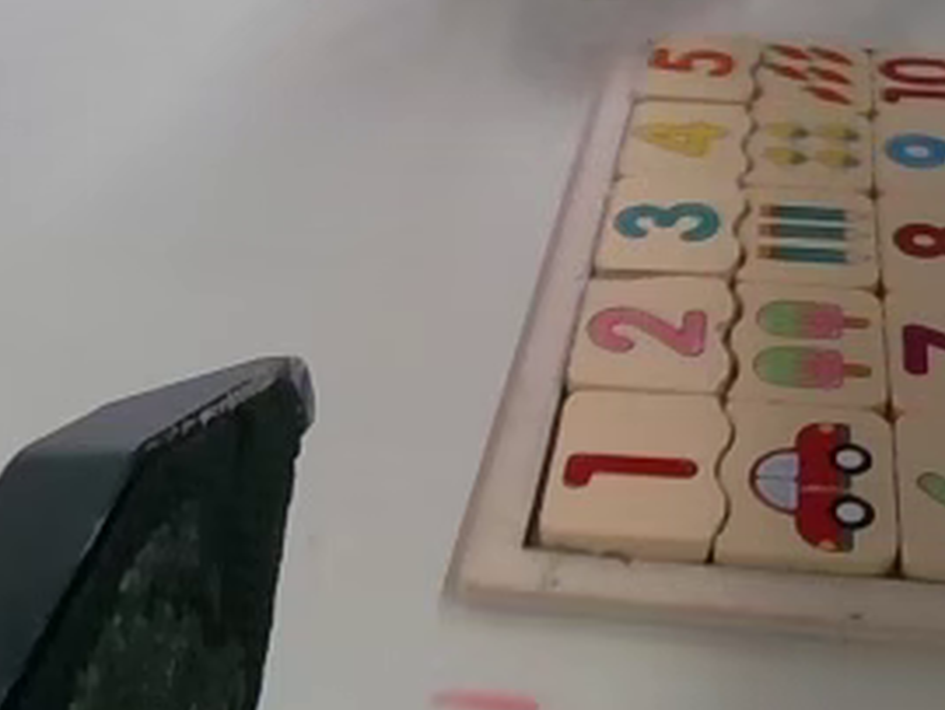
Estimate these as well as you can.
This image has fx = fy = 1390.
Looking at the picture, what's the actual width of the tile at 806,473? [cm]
~2.7 centimetres
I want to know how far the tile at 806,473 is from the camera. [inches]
~8.8 inches
